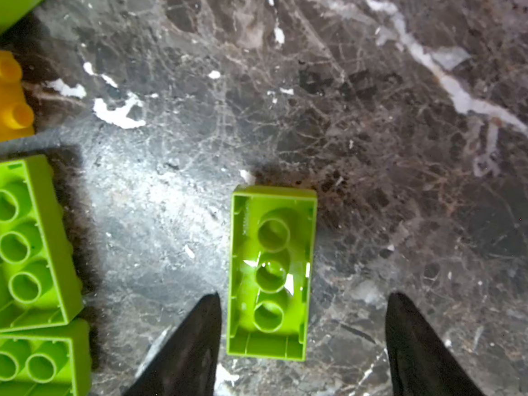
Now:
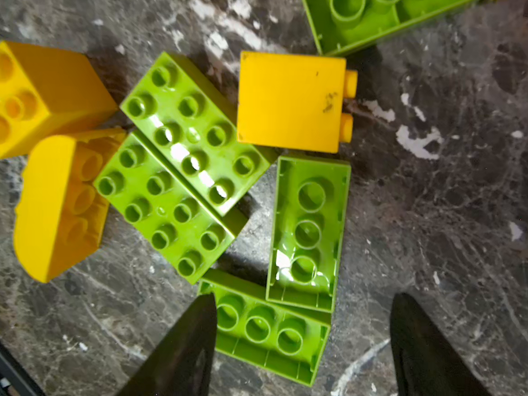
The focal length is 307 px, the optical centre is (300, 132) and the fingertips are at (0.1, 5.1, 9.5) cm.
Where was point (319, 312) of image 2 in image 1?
[56, 327]
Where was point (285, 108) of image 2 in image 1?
out of view
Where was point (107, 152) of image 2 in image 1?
out of view
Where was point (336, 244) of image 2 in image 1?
[57, 248]
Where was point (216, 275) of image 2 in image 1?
out of view
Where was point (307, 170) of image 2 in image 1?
out of view
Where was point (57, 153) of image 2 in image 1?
out of view
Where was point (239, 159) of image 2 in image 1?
out of view
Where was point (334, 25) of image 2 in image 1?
out of view
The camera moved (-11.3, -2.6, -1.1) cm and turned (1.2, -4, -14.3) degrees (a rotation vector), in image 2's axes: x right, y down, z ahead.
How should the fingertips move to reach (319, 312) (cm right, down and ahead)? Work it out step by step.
Same point in image 1: (56, 327)
Lens distortion: small
Without the rotation = (56, 327) rotated by (-1.2, 4, 14.3) degrees = (48, 264)
Disparity in x = 48 - 319 = -271 px
Pixels from centre = 48 - 300 = -252 px
Depth = (focal length * move right - pixels from centre * move ahead) / disparity = (307 * (-11.3) - (-252) * (-1.1)) / (-271) = (-3469.1 - 277.2) / (-271) = -3746.3 / (-271) = 13.8 cm
Right of the camera: about 0.9 cm
Down from the camera: about 7.5 cm
Offset = (right, down, depth) - fingertips = (0.9, 7.5, 13.8) - (0.1, 5.1, 9.5) = (0.8, 2.4, 4.3) cm
Between the fingers? no
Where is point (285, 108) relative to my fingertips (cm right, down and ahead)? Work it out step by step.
Same point in image 1: out of view, so can't triangulate
Estimated depth: about 11.3 cm
Right of the camera = (x - centre x) * depth / focal length = (285 - 300) * 11.3 / 307 = -0.6 cm
Down from the camera = (y - centre y) * depth / focal length = (108 - 132) * 11.3 / 307 = -0.9 cm
Offset = (right, down, depth) - fingertips = (-0.6, -0.9, 11.3) - (0.1, 5.1, 9.5) = (-0.7, -6.0, 1.8) cm
Between the fingers? no
